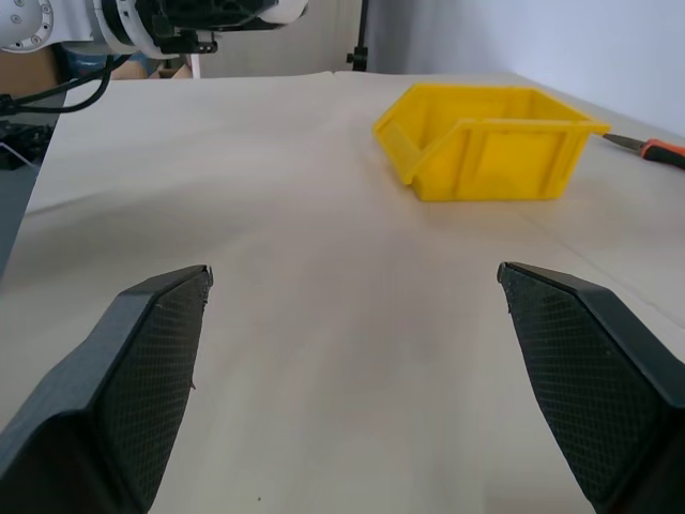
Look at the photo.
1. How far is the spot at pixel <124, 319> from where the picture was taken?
About 0.068 m
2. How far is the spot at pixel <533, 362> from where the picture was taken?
About 0.087 m
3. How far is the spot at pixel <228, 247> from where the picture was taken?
About 0.308 m
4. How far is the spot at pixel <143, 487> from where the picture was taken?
About 0.066 m
